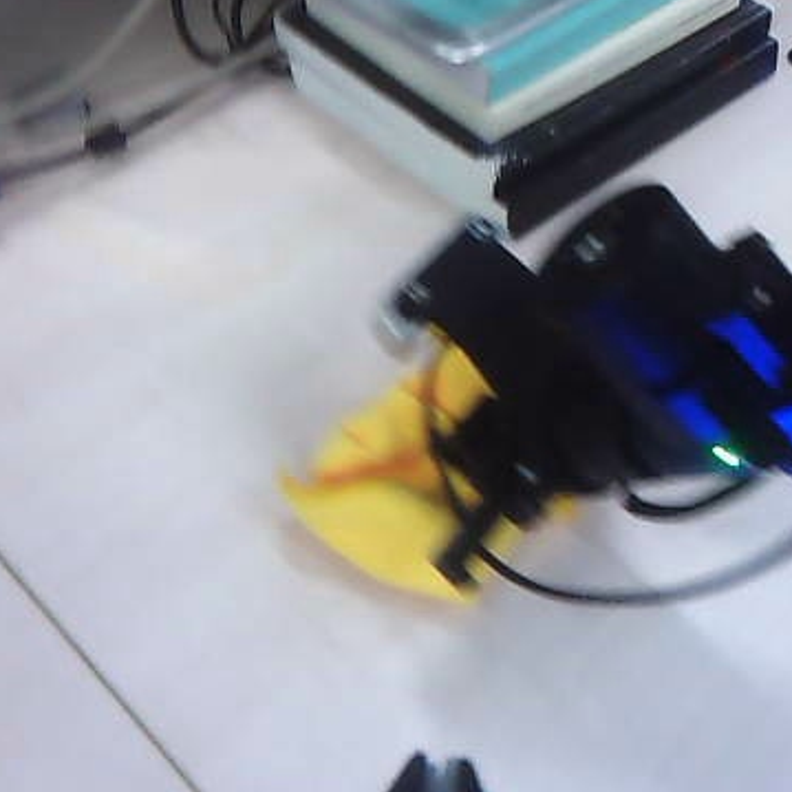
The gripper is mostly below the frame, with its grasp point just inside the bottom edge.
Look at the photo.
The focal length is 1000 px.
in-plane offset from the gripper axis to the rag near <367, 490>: 7.3 cm to the left / 19.3 cm down
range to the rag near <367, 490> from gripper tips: 37.6 cm
